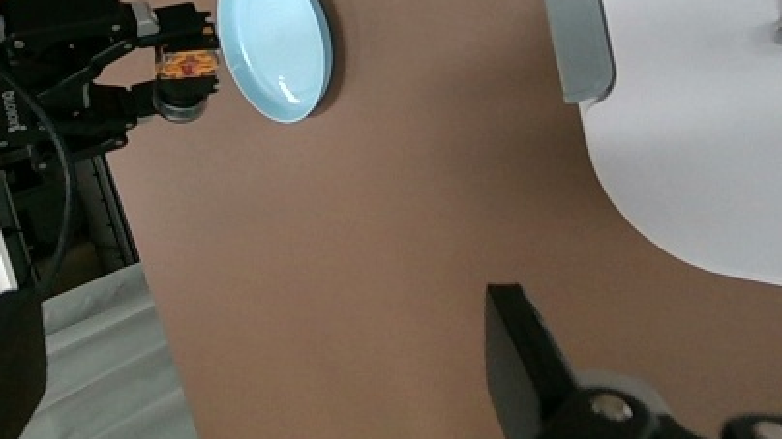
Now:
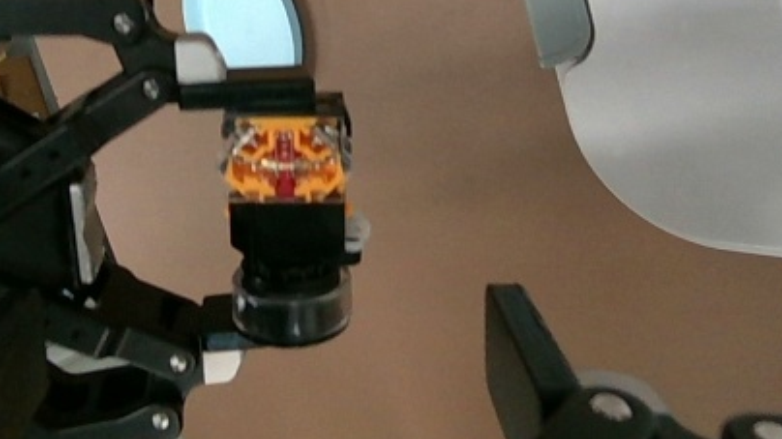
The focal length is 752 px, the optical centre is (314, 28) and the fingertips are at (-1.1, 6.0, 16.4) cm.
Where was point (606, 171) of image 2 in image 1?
[620, 197]
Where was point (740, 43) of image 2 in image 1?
[746, 94]
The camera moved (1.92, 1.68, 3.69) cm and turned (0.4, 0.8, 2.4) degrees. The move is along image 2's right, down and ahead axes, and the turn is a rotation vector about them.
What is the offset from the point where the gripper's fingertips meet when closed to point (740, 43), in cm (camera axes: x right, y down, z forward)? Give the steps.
Same point in image 1: (746, 94)
Lens distortion: small
Without the rotation = (746, 94) rotated by (-0.4, -0.8, -2.4) degrees = (735, 81)
Disparity in y = 81 − 43 = 38 px
Pixels from centre = 81 − 28 = 53 px
Depth = (focal length × move down − pixels from centre × move ahead) / disparity = (752 × 1.68 − 53 × 3.69) / 38 = (1263.36 − 195.57) / 38 = 1067.79 / 38 = 28.1 cm
Right of the camera ≈ 16.1 cm
Down from the camera ≈ 0.6 cm
Offset = (right, down, depth) − fingertips = (16.1, 0.6, 28.1) − (-1.1, 6.0, 16.4) = (17.2, -5.4, 11.7) cm
Is that point where the fingertips would close? no
